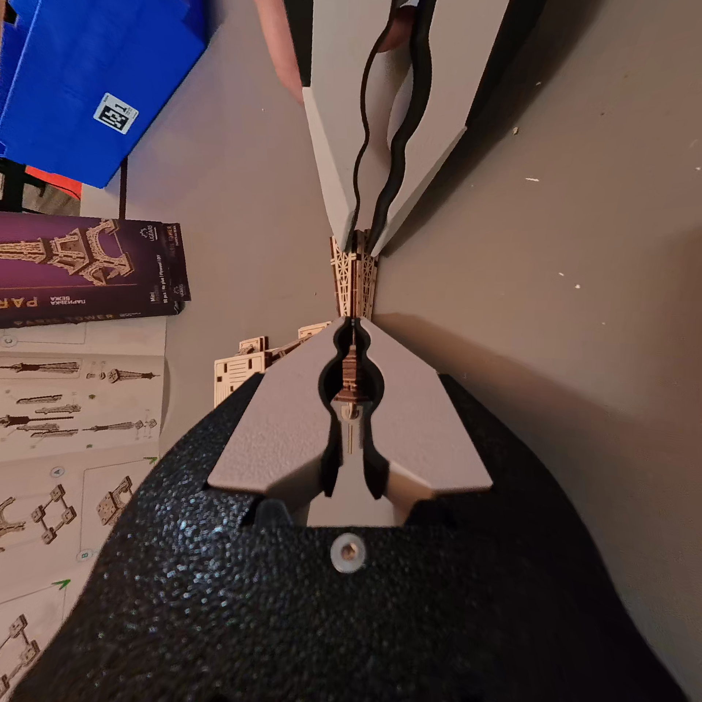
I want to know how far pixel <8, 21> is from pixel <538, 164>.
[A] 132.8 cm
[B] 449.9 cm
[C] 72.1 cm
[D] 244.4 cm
[D]
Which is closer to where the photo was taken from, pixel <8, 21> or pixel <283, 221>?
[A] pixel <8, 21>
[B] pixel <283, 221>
[B]
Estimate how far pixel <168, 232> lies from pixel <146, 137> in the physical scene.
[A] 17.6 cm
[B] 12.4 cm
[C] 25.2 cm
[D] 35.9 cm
[A]
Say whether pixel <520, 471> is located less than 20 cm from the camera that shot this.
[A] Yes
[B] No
[A]
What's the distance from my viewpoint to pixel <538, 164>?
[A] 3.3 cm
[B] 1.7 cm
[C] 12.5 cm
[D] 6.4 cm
[C]
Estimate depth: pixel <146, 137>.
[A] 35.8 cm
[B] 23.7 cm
[A]
